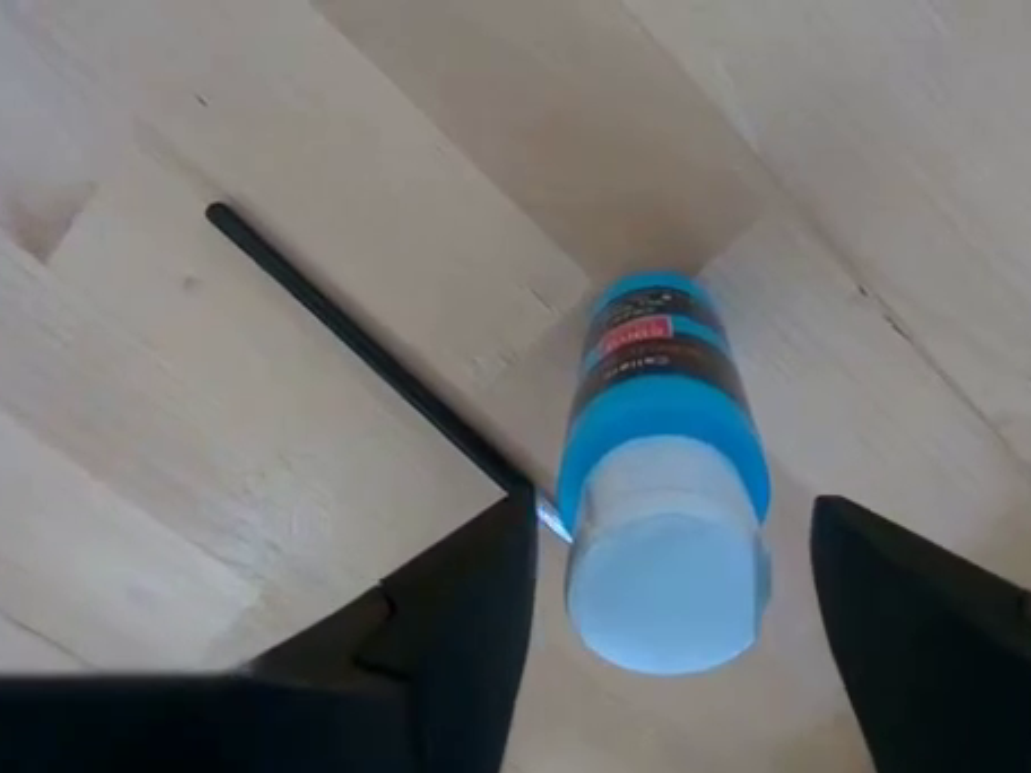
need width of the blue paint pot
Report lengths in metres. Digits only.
0.033
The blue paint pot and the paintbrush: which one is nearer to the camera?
blue paint pot
